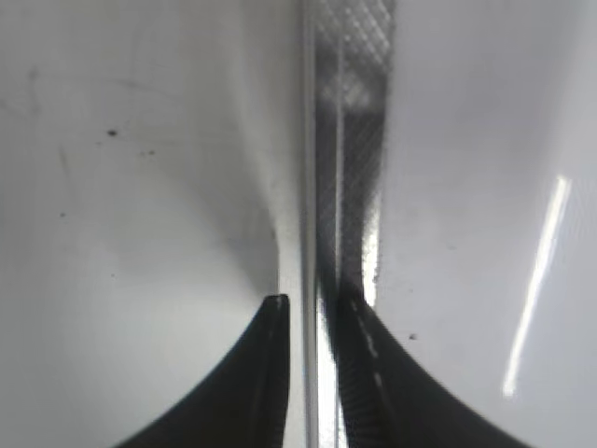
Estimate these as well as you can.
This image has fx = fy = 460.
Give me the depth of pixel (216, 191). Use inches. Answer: 3.7 in.
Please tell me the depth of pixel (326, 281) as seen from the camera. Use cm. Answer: 10.6 cm.
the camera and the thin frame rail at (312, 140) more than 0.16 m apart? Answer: No.
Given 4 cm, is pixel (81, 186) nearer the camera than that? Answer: No.
